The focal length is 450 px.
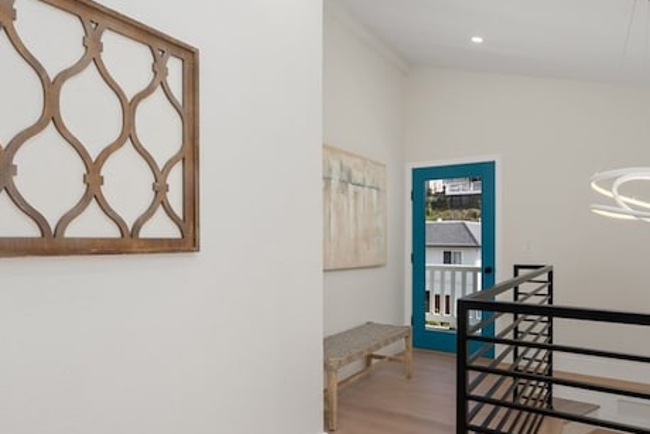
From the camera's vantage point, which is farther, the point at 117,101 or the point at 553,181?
the point at 553,181

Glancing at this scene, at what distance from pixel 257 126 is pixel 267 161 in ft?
0.57

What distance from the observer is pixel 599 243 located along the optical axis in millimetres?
4065

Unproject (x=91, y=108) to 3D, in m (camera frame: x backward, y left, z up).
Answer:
(-1.49, 0.74, 0.34)

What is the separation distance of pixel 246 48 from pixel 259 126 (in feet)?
1.14

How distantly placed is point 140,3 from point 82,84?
41 centimetres

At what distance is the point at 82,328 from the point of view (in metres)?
1.43

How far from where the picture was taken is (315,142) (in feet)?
8.63

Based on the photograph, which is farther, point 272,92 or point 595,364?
point 595,364

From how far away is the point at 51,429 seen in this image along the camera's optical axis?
52.8 inches

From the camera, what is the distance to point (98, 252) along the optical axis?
4.84 ft

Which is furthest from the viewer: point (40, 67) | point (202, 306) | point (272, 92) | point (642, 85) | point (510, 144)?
point (510, 144)

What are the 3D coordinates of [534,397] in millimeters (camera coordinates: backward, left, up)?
(-2673, -1297, -1118)

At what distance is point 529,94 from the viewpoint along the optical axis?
450cm

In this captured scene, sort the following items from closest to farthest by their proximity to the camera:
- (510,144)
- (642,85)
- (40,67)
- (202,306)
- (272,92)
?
1. (40,67)
2. (202,306)
3. (272,92)
4. (642,85)
5. (510,144)

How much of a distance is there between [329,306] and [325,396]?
37.3 inches

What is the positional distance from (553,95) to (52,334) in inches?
179

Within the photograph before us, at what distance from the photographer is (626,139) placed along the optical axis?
400 cm

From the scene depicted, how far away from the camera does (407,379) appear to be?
3960 mm

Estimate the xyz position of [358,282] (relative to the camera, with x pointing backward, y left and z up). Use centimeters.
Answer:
(-428, -32, -63)

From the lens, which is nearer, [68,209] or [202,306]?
[68,209]

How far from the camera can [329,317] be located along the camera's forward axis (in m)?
3.78

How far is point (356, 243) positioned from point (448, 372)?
150cm
